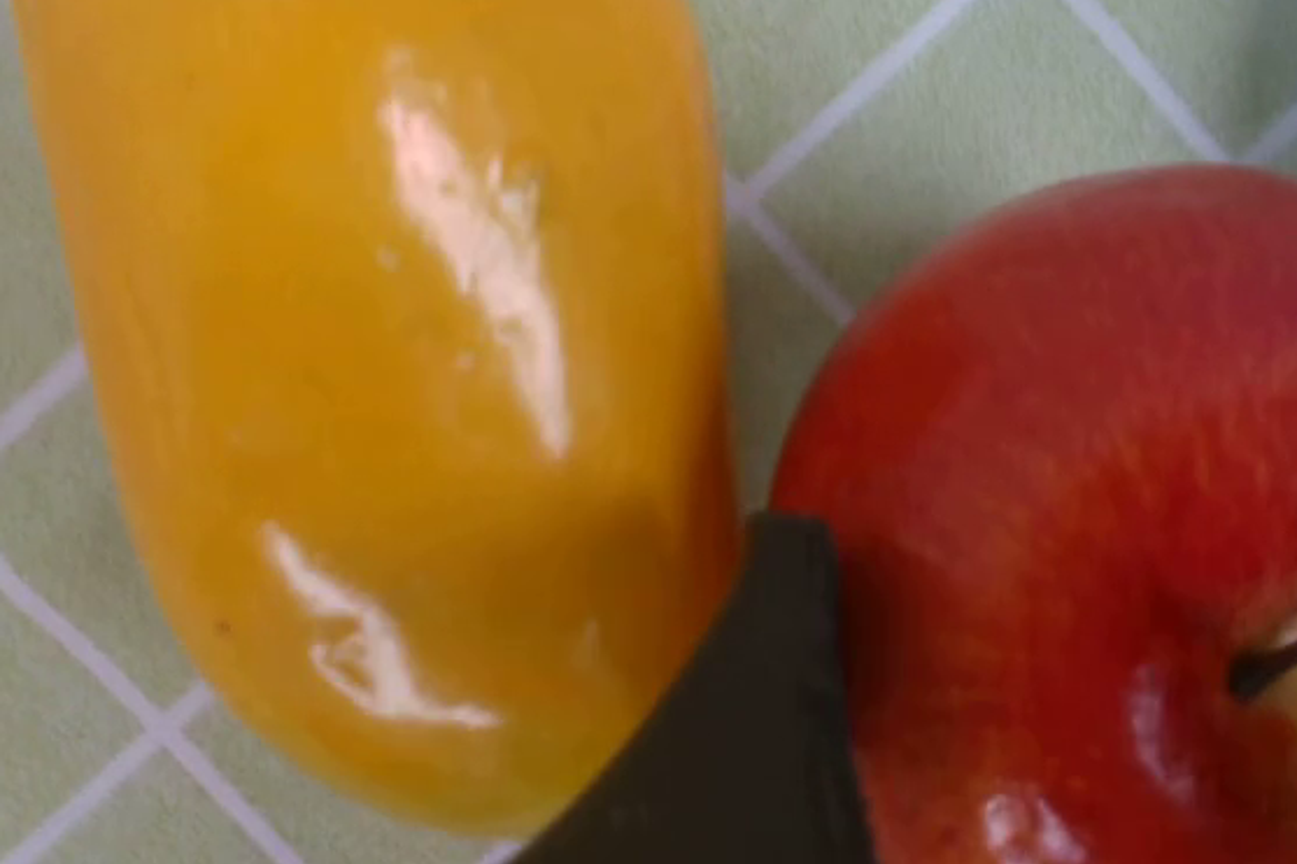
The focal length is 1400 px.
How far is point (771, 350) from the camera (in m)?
0.18
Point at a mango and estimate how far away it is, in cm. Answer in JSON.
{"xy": [385, 266], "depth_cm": 12.2}
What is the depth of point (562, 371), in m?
0.12
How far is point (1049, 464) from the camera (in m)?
0.10
